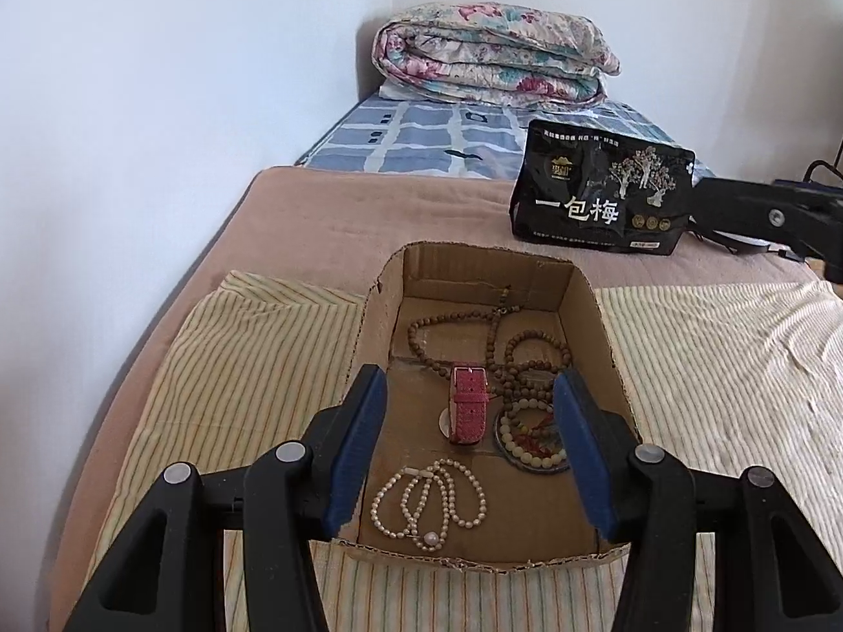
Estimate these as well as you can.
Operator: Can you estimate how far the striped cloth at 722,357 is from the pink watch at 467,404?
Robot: 29.6 cm
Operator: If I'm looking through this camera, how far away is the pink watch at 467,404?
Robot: 23.7 cm
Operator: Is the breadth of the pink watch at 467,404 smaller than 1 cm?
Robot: No
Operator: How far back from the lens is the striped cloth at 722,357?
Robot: 35.5 cm
